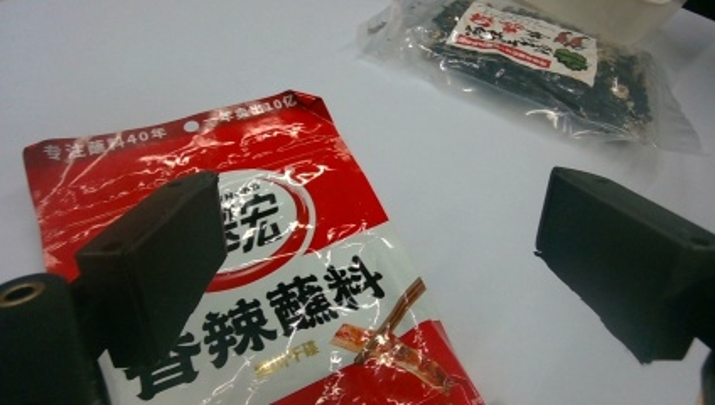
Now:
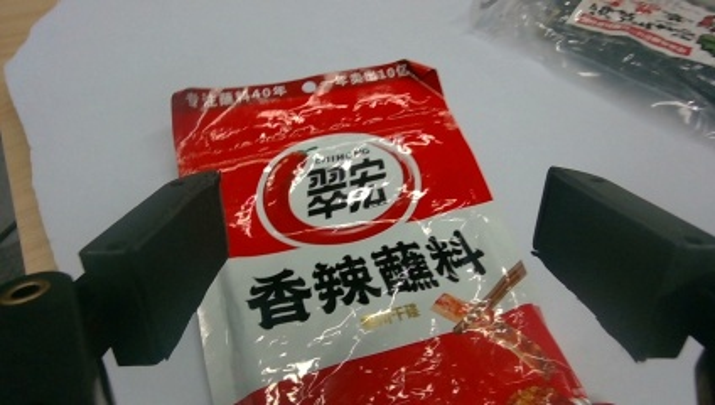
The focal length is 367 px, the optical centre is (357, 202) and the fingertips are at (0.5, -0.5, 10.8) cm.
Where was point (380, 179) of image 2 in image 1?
[272, 214]
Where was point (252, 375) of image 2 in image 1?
out of view
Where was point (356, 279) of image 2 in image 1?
[250, 324]
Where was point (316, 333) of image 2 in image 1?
[205, 393]
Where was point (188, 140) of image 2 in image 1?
[51, 198]
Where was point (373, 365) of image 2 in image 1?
out of view
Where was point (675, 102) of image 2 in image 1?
[543, 109]
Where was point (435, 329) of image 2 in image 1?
[335, 364]
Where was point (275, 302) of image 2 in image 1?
[158, 366]
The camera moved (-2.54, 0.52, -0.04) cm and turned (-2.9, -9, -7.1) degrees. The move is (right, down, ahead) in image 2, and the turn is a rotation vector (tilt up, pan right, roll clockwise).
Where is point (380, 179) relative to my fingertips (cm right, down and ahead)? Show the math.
Same point in image 1: (272, 214)
Lens distortion: small
Without the rotation = (272, 214) rotated by (2.9, 9, 7.1) degrees = (331, 189)
Disparity in x = 331 − 380 = -49 px
Pixels from centre = 331 − 357 = -26 px
Depth = (focal length × move right − pixels from centre × move ahead) / disparity = (367 × (-2.54) − (-26) × (-0.04)) / (-49) = (-932.18 − 1.04) / (-49) = -933.22 / (-49) = 19.0 cm
Right of the camera = (x − centre x) × depth / focal length = (380 − 357) × 19.0 / 367 = 1.2 cm
Down from the camera = (y − centre y) × depth / focal length = (179 − 202) × 19.0 / 367 = -1.2 cm
From the fingertips = (right, down, depth) − fingertips = (1.2, -1.2, 19.0) − (0.5, -0.5, 10.8) = (0.7, -0.7, 8.2) cm
Between the fingers? no
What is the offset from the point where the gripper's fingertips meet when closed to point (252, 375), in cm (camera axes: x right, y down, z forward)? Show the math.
Same point in image 1: out of view, so can't triangulate
Depth by eye ≈ 13.5 cm
Right of the camera = (x − centre x) × depth / focal length = (252 − 357) × 13.5 / 367 = -3.9 cm
Down from the camera = (y − centre y) × depth / focal length = (375 − 202) × 13.5 / 367 = 6.4 cm
From the fingertips = (right, down, depth) − fingertips = (-3.9, 6.4, 13.5) − (0.5, -0.5, 10.8) = (-4.4, 6.9, 2.7) cm
Between the fingers? no
